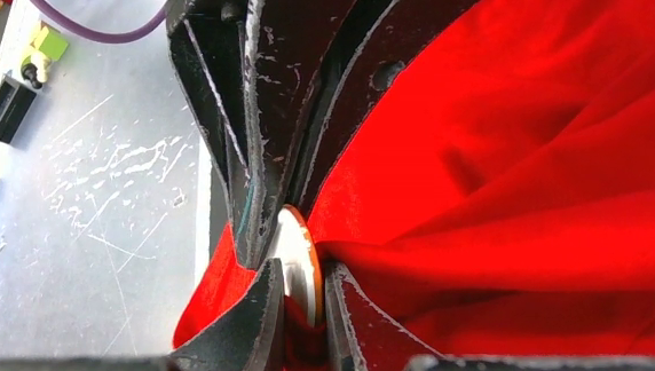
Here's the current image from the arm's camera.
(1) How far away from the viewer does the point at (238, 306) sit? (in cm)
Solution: 10.2
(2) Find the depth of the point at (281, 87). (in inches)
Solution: 4.5
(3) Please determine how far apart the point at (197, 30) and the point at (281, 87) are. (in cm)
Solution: 4.2
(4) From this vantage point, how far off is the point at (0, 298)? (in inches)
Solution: 17.4
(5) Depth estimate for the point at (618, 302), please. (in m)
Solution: 0.164
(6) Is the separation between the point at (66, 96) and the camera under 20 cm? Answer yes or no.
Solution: No
